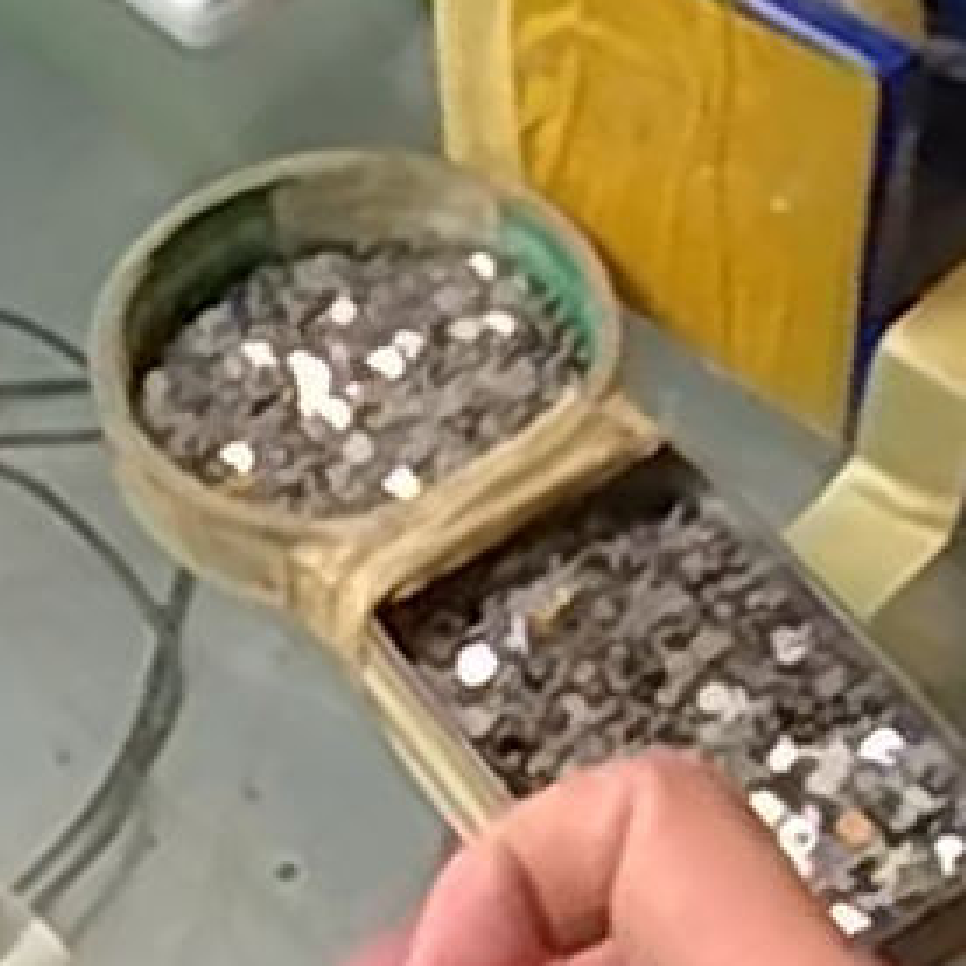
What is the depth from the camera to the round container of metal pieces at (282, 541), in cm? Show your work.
Edge pixels: (124, 502), (565, 218)
Physical size parallel to the image plane ≈ 8.5 cm
Size in pixels = √((565 − 124)² + (502 − 218)²) = 525 px
Focal length ≈ 2630 px
Depth = focal length × physical size / size in pixels = 2630 × 8.5 / 525 = 42.6 cm
